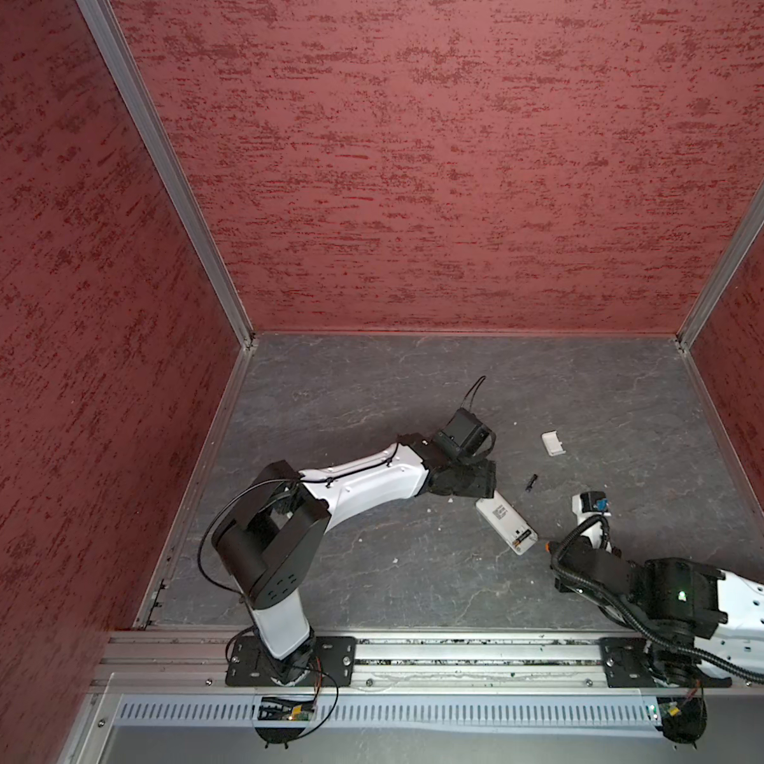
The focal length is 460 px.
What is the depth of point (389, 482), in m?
0.578
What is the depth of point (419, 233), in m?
1.029
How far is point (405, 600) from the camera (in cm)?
81.9
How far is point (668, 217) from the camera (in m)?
1.004
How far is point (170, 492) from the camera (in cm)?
93.1
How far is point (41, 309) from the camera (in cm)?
63.8
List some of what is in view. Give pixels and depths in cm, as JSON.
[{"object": "white slotted cable duct", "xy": [636, 708], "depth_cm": 71.9}]
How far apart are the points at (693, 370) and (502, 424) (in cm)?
57.8
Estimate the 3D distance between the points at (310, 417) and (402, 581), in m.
0.433
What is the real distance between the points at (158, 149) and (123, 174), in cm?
10.3
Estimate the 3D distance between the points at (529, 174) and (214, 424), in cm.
91.3
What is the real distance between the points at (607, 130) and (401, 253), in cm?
49.0
